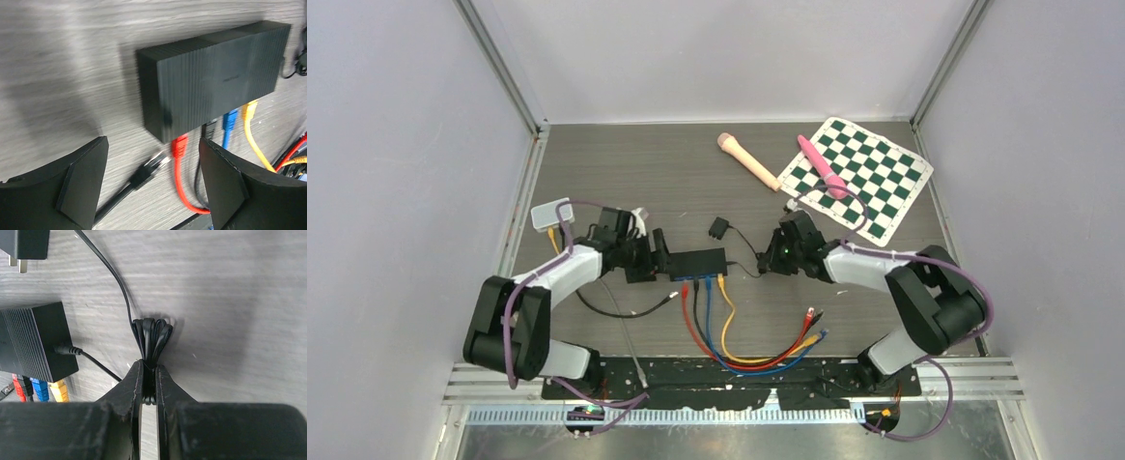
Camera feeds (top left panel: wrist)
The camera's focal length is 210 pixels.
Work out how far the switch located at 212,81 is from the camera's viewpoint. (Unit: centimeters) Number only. 15.3
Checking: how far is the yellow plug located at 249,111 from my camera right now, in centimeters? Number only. 22.4
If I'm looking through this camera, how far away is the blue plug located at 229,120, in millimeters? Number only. 213
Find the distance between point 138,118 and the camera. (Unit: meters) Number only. 0.167
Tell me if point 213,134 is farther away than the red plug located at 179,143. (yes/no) Yes
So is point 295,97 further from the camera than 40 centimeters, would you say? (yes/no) No
